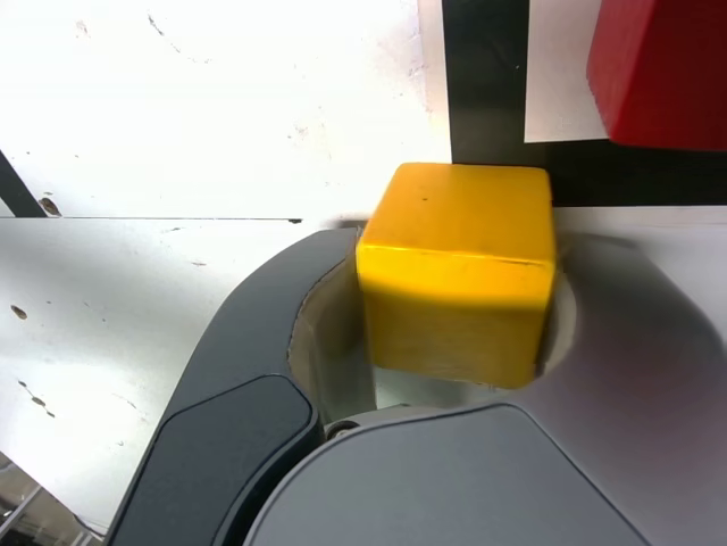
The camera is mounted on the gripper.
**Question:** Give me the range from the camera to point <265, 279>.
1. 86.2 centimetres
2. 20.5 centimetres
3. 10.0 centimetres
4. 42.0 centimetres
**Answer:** 3

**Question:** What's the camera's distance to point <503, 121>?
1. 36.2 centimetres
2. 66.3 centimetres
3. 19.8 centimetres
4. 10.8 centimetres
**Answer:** 4

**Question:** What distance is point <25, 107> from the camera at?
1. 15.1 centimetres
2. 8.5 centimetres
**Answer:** 1

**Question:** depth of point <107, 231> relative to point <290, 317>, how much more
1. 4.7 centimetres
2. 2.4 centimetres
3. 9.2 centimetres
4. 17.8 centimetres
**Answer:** 3

